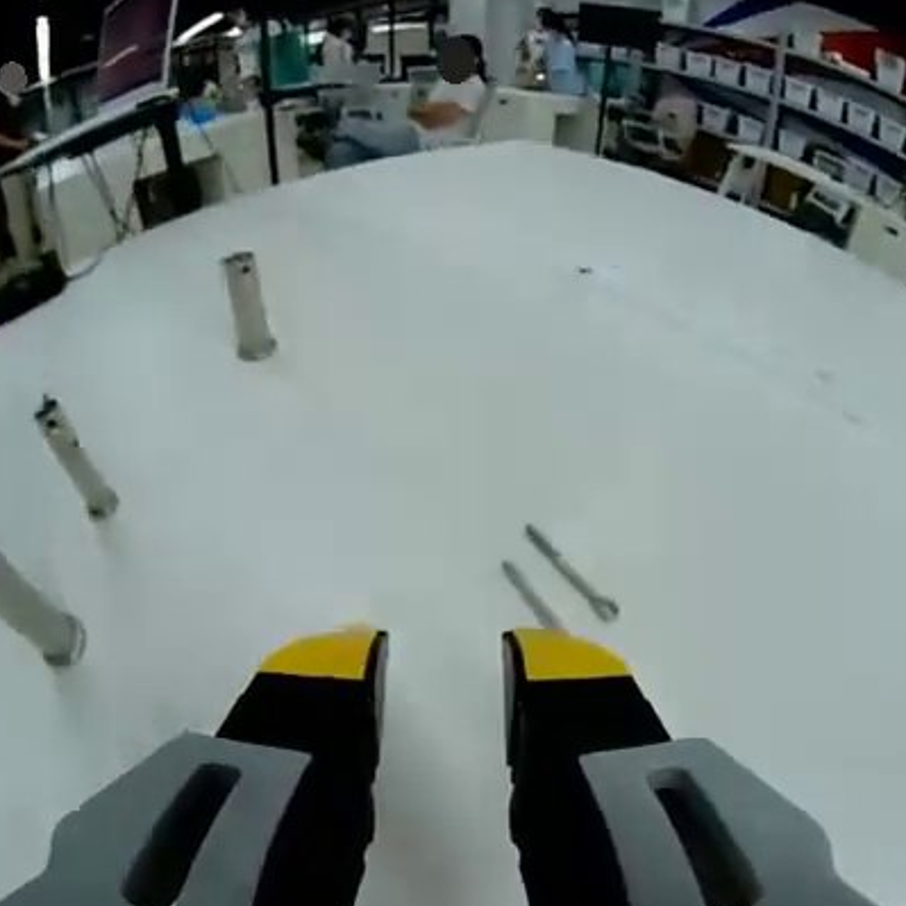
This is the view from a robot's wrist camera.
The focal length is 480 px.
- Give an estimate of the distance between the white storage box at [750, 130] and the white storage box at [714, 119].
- 40.2 cm.
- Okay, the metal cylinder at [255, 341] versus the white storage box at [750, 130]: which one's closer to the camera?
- The metal cylinder.
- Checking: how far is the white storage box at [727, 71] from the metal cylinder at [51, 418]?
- 544.5 cm.
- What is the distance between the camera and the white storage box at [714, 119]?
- 347.4 cm.
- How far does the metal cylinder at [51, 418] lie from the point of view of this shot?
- 15.1 cm.
